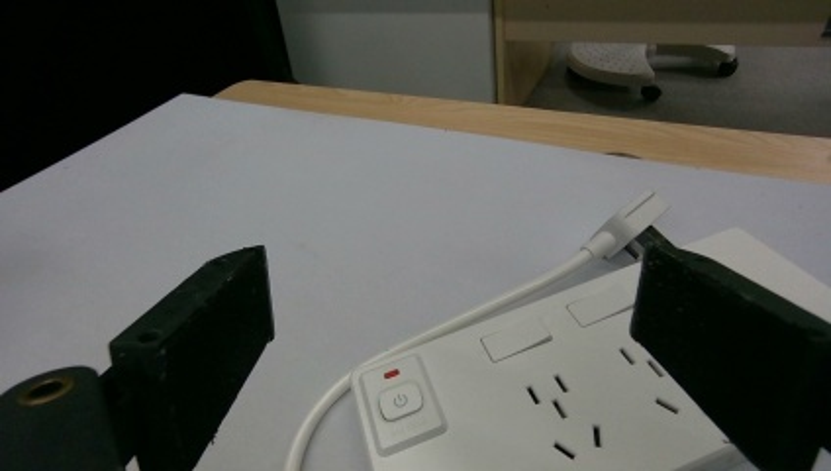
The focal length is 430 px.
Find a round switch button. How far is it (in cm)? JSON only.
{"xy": [398, 401], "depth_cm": 17.7}
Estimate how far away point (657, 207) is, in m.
0.23
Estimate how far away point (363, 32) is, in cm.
148.5
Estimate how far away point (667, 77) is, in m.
1.63
